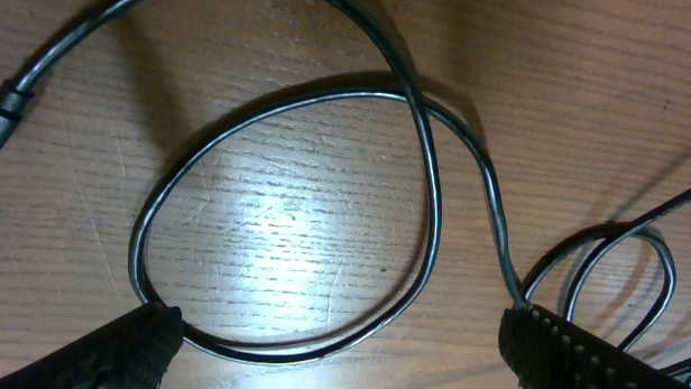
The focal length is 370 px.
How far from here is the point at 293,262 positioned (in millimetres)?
147

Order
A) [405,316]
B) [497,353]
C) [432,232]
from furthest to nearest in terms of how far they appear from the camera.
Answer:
[497,353], [405,316], [432,232]

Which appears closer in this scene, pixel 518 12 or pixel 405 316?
pixel 518 12

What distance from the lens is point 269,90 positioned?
11.4cm

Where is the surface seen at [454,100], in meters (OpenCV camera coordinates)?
(0.038, -0.033, 0.126)

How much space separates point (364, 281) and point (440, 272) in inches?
1.39

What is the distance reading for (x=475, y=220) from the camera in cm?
15.4

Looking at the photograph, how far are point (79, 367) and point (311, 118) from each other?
8.8 centimetres

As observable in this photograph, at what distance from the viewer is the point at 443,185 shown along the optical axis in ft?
0.468

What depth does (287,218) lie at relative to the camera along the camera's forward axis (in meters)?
0.137

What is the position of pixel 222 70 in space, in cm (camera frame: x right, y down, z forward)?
(-3.7, -3.7, 10.9)

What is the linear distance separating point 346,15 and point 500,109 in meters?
0.065

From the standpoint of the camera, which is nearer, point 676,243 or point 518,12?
point 518,12

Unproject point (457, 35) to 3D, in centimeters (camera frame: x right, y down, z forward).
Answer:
(3.6, -5.1, 11.6)

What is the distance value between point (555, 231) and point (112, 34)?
0.184 metres

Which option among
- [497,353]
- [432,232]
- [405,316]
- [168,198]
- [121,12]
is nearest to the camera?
[121,12]

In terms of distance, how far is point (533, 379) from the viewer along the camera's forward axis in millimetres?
88

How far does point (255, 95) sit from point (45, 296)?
0.366 feet

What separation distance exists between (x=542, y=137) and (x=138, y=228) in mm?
153

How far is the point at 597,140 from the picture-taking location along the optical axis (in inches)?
5.73

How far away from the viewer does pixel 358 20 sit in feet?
0.348

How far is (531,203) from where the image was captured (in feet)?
0.508
